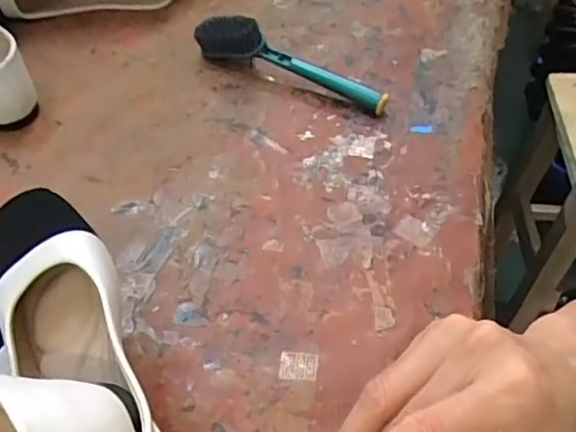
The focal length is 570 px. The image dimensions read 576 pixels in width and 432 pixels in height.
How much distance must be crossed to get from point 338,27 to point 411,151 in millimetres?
205

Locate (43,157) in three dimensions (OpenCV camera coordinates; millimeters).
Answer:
(-233, -55, 548)

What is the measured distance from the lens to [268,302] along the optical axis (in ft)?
1.427

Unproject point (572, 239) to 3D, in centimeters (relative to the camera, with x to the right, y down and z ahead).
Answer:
(41.5, 3.5, 84.2)

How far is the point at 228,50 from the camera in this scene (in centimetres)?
60.0

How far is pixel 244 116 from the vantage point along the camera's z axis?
571 mm

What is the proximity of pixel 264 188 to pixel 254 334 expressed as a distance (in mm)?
142

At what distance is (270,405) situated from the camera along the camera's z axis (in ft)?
1.258

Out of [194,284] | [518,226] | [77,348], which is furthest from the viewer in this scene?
[518,226]

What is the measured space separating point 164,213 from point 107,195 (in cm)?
6.6

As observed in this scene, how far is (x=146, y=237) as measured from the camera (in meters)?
0.480

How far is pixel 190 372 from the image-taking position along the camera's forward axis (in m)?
0.399

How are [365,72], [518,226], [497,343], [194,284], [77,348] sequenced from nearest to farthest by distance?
[497,343], [77,348], [194,284], [365,72], [518,226]

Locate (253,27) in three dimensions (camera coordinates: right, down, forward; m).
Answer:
(-0.034, -0.185, 0.576)

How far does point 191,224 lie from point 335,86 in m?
0.209

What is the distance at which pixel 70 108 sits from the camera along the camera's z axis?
58.8 centimetres

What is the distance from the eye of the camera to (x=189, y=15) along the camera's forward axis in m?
0.700

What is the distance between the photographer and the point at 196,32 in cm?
62.6

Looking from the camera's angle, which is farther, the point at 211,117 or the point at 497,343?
the point at 211,117

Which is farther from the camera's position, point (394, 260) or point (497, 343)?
point (394, 260)

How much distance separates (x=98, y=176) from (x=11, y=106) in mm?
113

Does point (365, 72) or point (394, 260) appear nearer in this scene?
point (394, 260)

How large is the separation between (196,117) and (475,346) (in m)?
0.420
